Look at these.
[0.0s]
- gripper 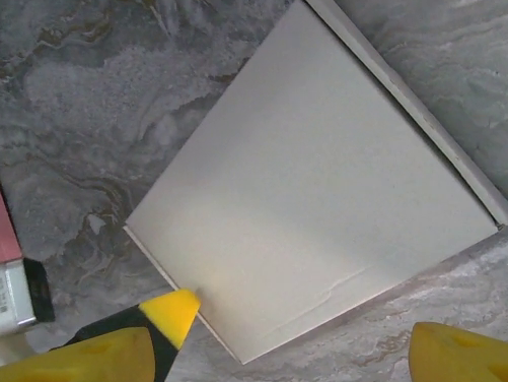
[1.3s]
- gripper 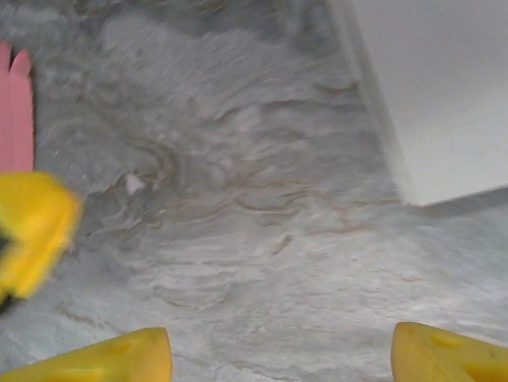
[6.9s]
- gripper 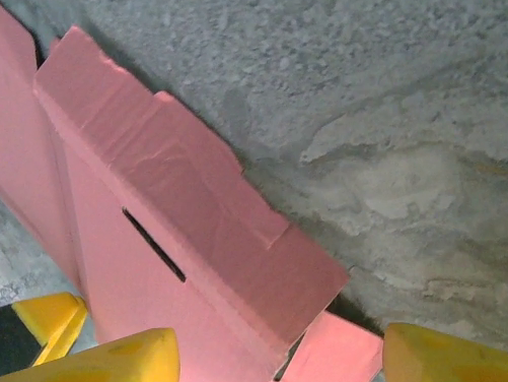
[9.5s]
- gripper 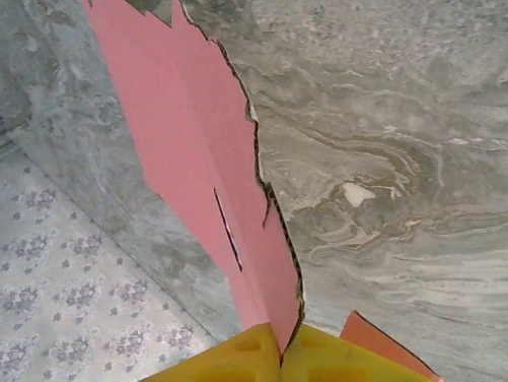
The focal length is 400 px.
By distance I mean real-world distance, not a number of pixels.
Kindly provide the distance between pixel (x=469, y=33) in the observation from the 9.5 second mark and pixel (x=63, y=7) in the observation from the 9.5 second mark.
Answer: 30.7 cm
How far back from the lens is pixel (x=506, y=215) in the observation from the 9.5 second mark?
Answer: 18.8 cm
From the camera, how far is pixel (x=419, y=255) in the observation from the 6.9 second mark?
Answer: 8.9 cm
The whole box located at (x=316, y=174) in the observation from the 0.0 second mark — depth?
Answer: 19.0 cm
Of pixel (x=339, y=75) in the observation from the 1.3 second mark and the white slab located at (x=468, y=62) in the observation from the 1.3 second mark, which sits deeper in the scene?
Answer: Pixel (x=339, y=75) in the observation from the 1.3 second mark
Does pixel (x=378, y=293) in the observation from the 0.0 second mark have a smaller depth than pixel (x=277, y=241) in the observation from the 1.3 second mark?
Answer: Yes
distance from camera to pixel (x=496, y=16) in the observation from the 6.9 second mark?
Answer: 5.9 cm
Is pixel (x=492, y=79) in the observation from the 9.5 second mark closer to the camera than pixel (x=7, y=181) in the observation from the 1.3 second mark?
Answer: Yes
